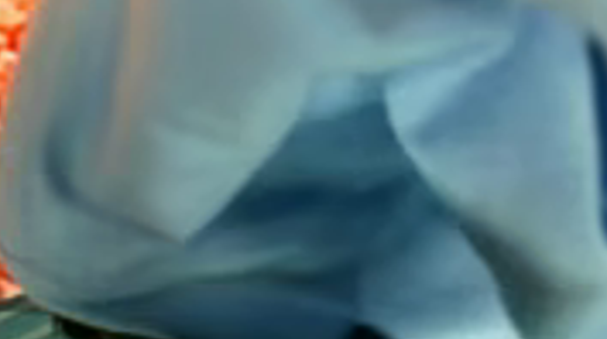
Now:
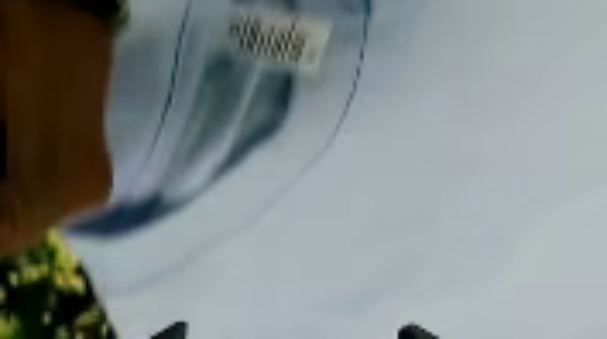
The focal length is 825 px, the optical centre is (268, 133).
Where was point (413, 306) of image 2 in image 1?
[149, 78]
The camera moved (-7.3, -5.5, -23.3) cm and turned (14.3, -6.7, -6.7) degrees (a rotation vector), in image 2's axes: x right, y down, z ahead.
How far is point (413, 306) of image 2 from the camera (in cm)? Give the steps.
Same point in image 1: (149, 78)
Lens distortion: small
Corrected for the turn = (149, 78) rotated by (-14.3, 6.7, 6.7) degrees = (241, 277)
Parallax in x = 241 - 413 = -172 px
Pixels from centre = 241 - 268 = -27 px
Depth = (focal length * move right - pixels from centre * move ahead) / parallax = (825 * (-7.3) - (-27) * (-23.3)) / (-172) = (-6022.5 - 629.1) / (-172) = -6651.6 / (-172) = 38.7 cm
